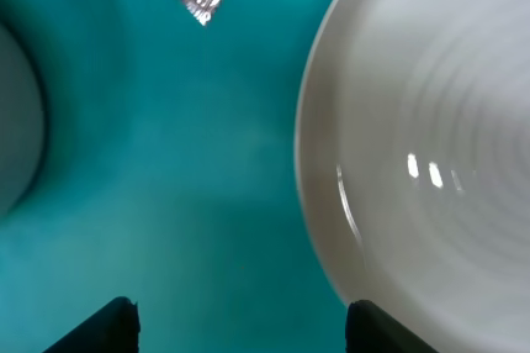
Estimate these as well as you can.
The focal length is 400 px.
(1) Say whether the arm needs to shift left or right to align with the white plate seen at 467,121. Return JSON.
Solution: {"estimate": "right"}
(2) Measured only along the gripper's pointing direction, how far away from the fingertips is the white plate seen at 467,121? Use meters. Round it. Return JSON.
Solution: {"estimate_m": 0.07}
